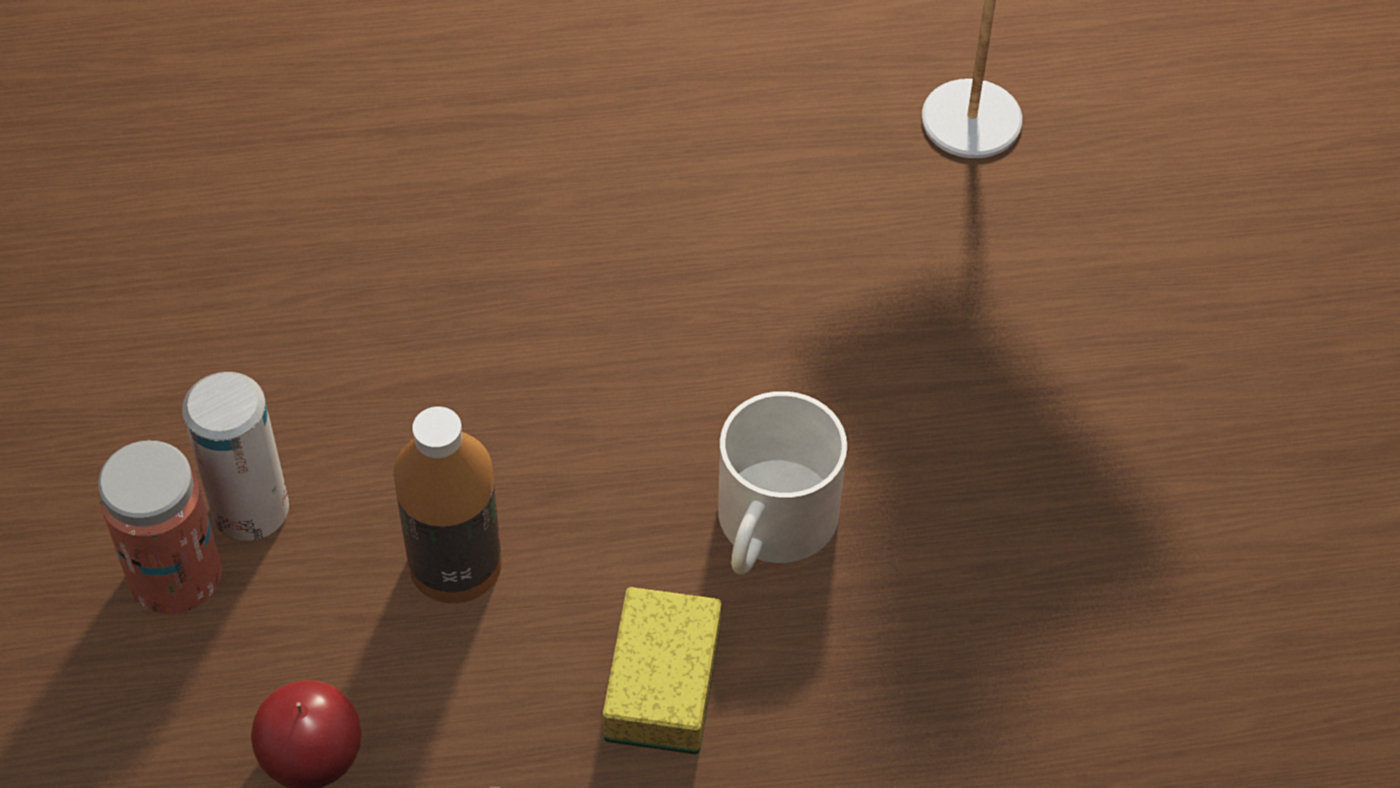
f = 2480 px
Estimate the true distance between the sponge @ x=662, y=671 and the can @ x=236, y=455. 31 cm.
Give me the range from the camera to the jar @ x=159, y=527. 158 cm.
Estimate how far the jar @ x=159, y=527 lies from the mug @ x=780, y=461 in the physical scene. 43 cm.
